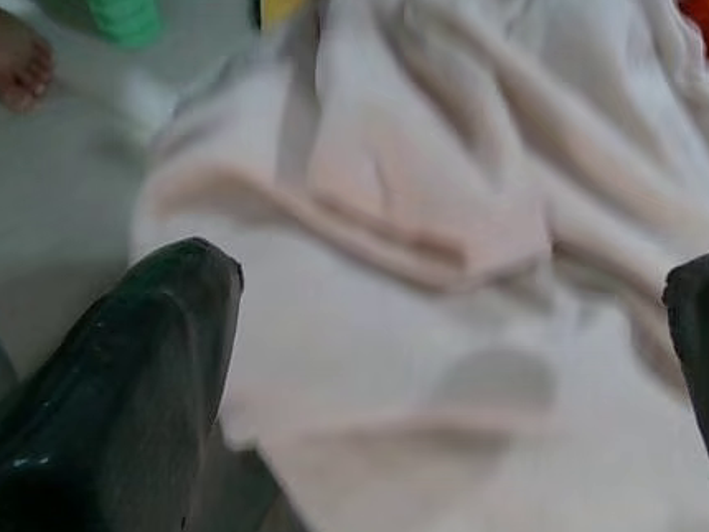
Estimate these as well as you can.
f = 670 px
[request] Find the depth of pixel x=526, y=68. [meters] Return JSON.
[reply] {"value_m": 0.149}
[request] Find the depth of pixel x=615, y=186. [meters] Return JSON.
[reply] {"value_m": 0.146}
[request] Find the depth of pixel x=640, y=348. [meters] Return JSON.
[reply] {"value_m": 0.144}
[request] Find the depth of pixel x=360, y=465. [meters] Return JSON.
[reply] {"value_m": 0.144}
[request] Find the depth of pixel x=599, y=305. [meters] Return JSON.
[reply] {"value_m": 0.146}
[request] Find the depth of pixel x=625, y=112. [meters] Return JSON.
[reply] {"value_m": 0.151}
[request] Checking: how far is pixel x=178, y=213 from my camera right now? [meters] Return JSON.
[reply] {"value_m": 0.160}
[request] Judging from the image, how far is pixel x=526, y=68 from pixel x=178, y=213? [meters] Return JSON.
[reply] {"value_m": 0.088}
